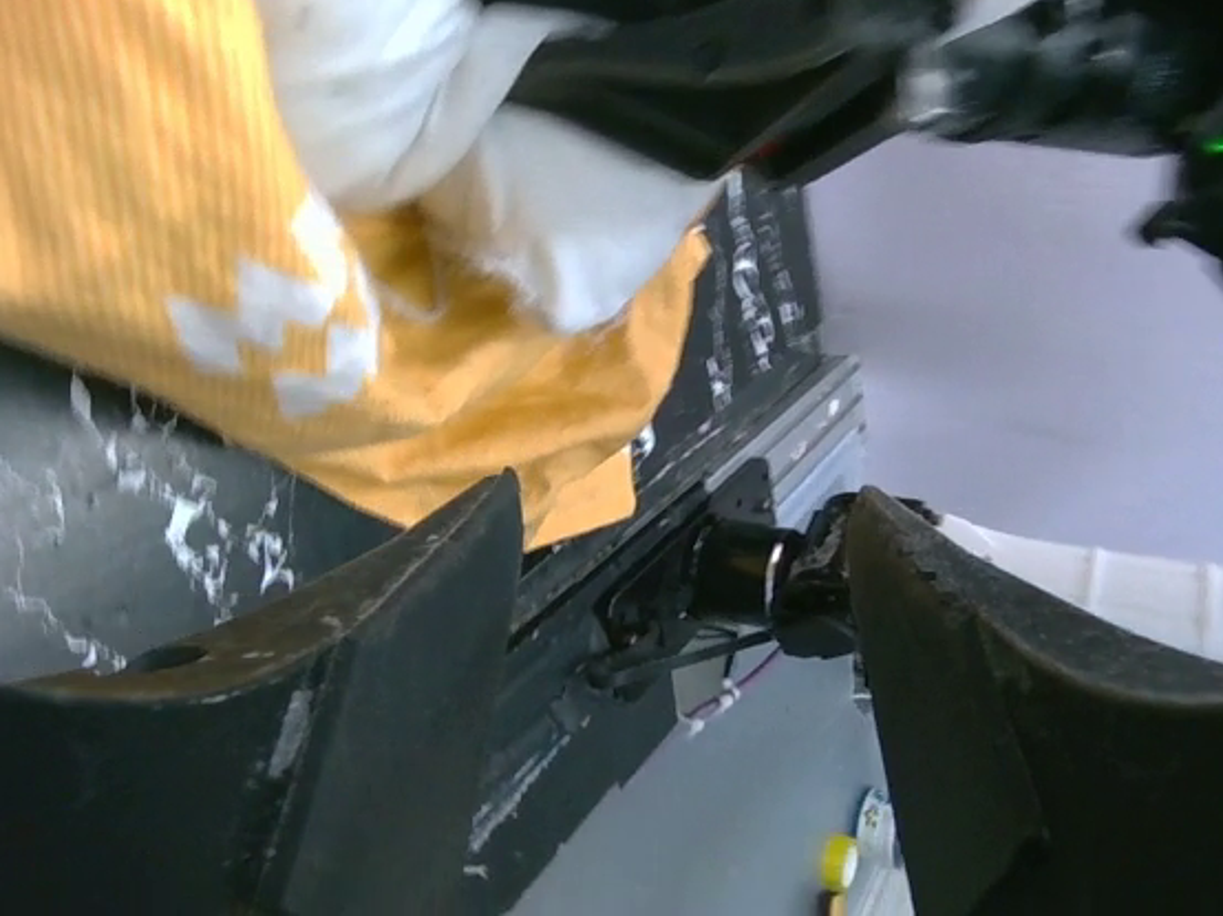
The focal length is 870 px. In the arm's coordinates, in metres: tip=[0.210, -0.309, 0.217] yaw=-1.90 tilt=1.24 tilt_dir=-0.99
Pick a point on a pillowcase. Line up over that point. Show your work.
Pillowcase: pixel (155, 188)
Spot straight below the gripper: (81, 445)
Gap right in the picture ≈ -0.033 m (measured parallel to the ground, though from here the point appears right of the landing spot)
Gap up in the picture ≈ 0.059 m
Picture right, in the arm's axes = (cos(yaw), sin(yaw)) = (cos(-1.90), sin(-1.90)) = (-0.323, -0.946)
Picture up, in the arm's axes = (-sin(yaw), cos(yaw)) = (0.946, -0.323)
Move = gap right · picture right + gap up · picture up = -0.033 · (-0.323, -0.946) + 0.059 · (0.946, -0.323) = (0.066, 0.012) m
Target = tip + move = (0.210, -0.309) + (0.066, 0.012) = (0.276, -0.297) m
Length of the move = √(0.066² + 0.012²) = 0.067 m
Lined up to begin with (within 0.02 m)? 0.067 ≥ 0.02, so no
